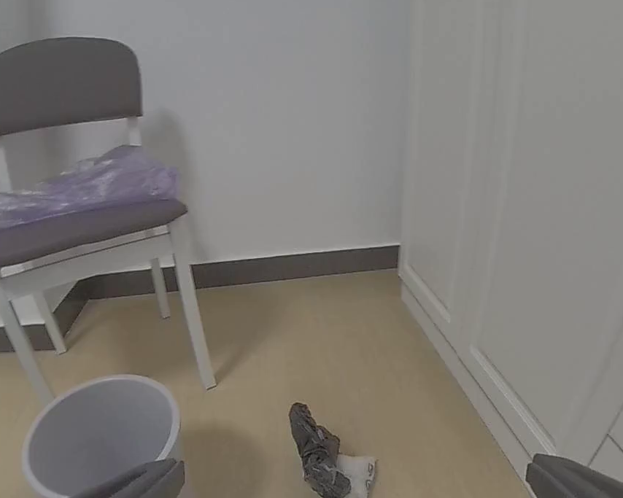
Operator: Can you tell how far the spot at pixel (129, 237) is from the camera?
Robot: In camera coordinates, the spot at pixel (129, 237) has a depth of 65.4 centimeters.
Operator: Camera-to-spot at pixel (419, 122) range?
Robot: Along the camera's viewing axis, the spot at pixel (419, 122) is 89.1 centimeters out.
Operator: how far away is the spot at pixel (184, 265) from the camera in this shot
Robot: In camera coordinates, the spot at pixel (184, 265) has a depth of 72.4 centimeters.
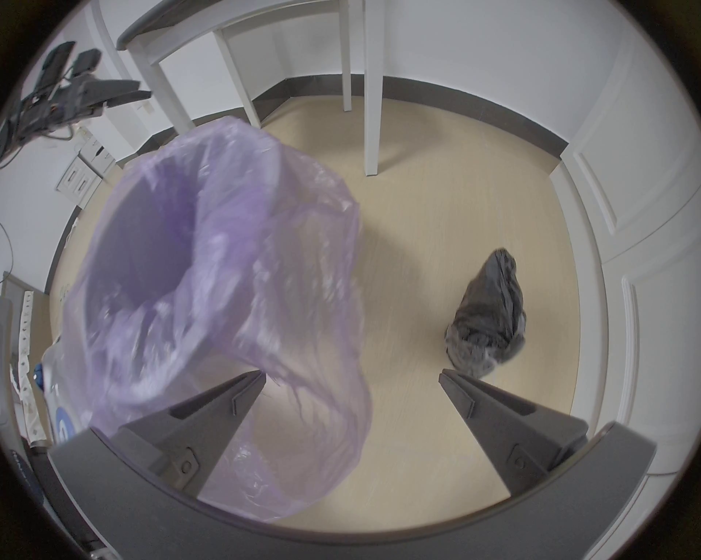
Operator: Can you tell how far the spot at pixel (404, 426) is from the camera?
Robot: In camera coordinates, the spot at pixel (404, 426) has a depth of 24.0 centimeters.
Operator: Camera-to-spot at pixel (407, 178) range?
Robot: Along the camera's viewing axis, the spot at pixel (407, 178) is 39.4 centimeters out.
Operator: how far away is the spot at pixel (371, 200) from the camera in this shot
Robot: In camera coordinates, the spot at pixel (371, 200) has a depth of 37.7 centimeters.
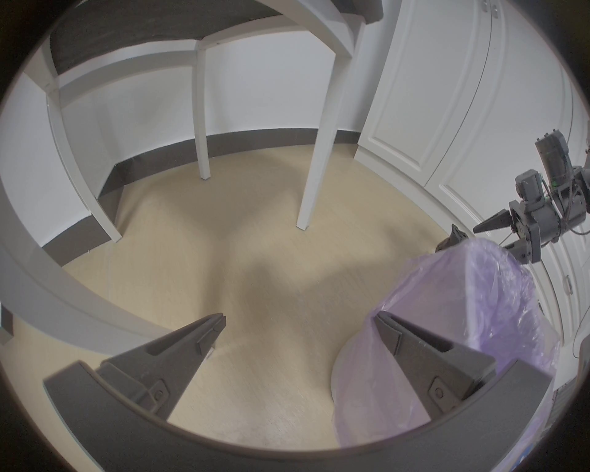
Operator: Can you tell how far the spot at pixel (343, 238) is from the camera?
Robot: In camera coordinates, the spot at pixel (343, 238) has a depth of 40.5 centimeters.
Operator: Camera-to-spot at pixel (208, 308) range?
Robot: Along the camera's viewing axis, the spot at pixel (208, 308) is 24.8 centimeters out.
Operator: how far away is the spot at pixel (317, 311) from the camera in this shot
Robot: In camera coordinates, the spot at pixel (317, 311) has a depth of 27.9 centimeters.
